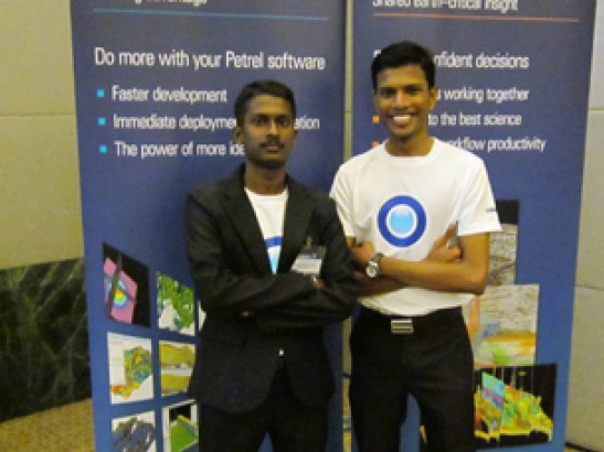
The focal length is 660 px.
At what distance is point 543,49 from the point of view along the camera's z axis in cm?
246

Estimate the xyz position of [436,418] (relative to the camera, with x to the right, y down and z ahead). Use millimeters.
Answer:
(434, 620, 2099)

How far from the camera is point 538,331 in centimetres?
269

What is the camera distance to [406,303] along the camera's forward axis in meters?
2.08

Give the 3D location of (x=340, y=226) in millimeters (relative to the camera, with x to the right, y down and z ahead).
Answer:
(120, 2, 2022)

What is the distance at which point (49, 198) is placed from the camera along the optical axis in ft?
12.5

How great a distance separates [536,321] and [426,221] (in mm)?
941

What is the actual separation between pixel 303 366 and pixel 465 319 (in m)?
0.93

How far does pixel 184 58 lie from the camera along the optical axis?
2.20 m

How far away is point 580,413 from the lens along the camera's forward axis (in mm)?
3412

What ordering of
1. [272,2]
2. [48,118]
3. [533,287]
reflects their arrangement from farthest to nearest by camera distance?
[48,118] → [533,287] → [272,2]

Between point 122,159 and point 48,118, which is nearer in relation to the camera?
point 122,159

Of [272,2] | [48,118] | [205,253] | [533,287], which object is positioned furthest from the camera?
[48,118]

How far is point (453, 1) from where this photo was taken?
7.79 ft

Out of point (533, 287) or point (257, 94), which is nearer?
point (257, 94)

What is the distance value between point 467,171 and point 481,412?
3.89 feet

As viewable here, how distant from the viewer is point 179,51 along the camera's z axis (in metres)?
2.19

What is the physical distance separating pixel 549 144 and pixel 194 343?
155 centimetres

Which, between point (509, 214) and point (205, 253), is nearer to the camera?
point (205, 253)

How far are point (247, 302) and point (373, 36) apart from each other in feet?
3.62

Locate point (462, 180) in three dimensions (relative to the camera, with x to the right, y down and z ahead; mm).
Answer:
(501, -143, 2036)

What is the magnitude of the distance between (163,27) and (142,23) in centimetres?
7

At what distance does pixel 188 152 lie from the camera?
2.26 metres
